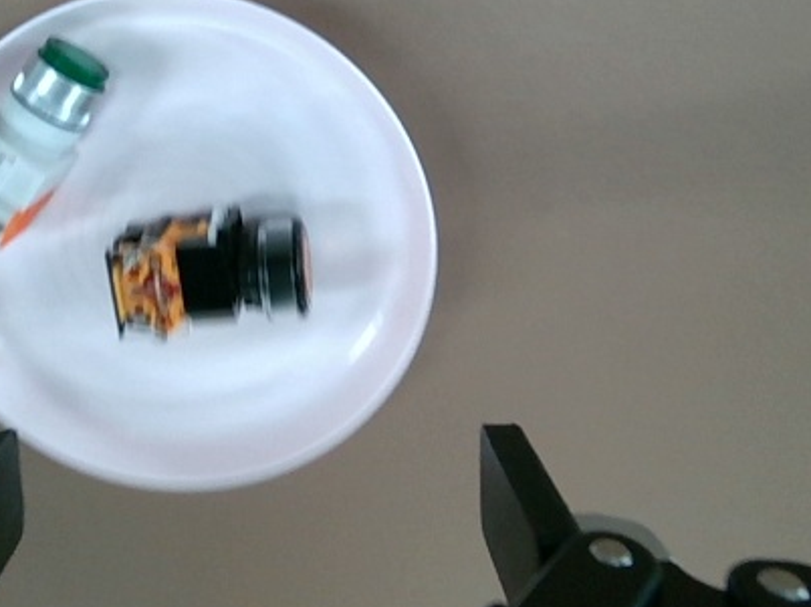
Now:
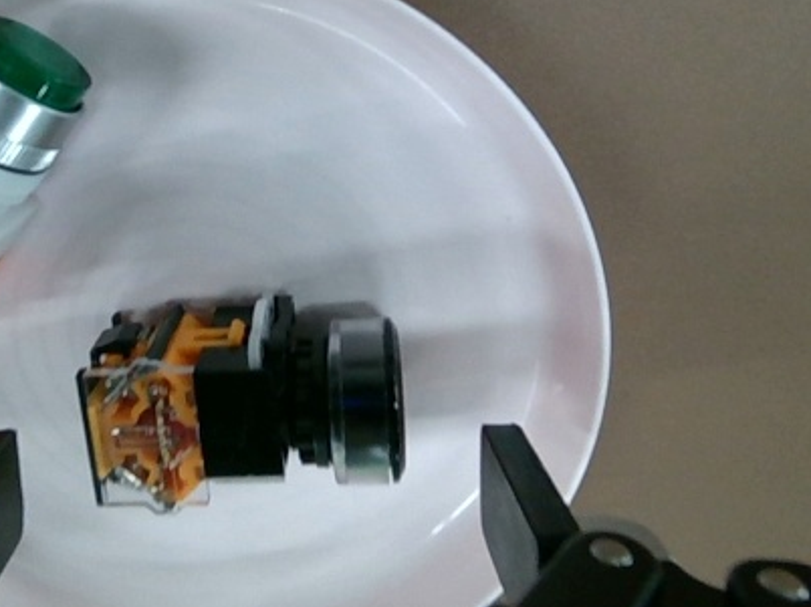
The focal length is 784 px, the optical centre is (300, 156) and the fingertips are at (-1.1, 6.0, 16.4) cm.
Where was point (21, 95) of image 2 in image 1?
[69, 82]
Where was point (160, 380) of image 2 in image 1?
[156, 255]
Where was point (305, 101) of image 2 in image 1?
[243, 83]
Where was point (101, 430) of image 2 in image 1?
[121, 289]
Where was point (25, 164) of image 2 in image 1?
[73, 122]
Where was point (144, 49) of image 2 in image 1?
[142, 54]
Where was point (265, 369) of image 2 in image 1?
[218, 246]
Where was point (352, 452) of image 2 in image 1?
[274, 298]
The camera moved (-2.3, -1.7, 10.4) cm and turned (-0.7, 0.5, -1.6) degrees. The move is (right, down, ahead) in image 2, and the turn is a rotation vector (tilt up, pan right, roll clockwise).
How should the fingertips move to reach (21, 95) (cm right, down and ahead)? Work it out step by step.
Same point in image 1: (69, 82)
Lens distortion: small
Corrected for the turn = (69, 82) rotated by (0.7, -0.5, 1.6) degrees = (64, 66)
Shift in x = 64 − 21 = 43 px
Pixels from centre = 64 − 300 = -236 px
Depth = (focal length × move right − pixels from centre × move ahead) / shift = (784 × (-2.3) − (-236) × 10.4) / 43 = (-1803.2 − (-2454.4)) / 43 = 651.2 / 43 = 15.1 cm
Right of the camera = (x − centre x) × depth / focal length = (21 − 300) × 15.1 / 784 = -5.4 cm
Down from the camera = (y − centre y) × depth / focal length = (95 − 156) × 15.1 / 784 = -1.2 cm
Offset = (right, down, depth) − fingertips = (-5.4, -1.2, 15.1) − (-1.1, 6.0, 16.4) = (-4.3, -7.2, -1.3) cm
Between the fingers? no
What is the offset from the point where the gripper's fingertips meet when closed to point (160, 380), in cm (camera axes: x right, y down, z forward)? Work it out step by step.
Same point in image 1: (156, 255)
Lens distortion: small
Corrected for the turn = (156, 255) rotated by (0.7, -0.5, 1.6) degrees = (147, 241)
Shift in y = 241 − 380 = -139 px
Pixels from centre = 241 − 156 = 85 px
Depth = (focal length × move down − pixels from centre × move ahead) / shift = (784 × (-1.7) − 85 × 10.4) / (-139) = (-1332.8 − 884) / (-139) = -2216.8 / (-139) = 15.9 cm
Right of the camera = (x − centre x) × depth / focal length = (160 − 300) × 15.9 / 784 = -2.8 cm
Down from the camera = (y − centre y) × depth / focal length = (380 − 156) × 15.9 / 784 = 4.5 cm
Offset = (right, down, depth) − fingertips = (-2.8, 4.5, 15.9) − (-1.1, 6.0, 16.4) = (-1.7, -1.5, -0.5) cm
Between the fingers? maybe
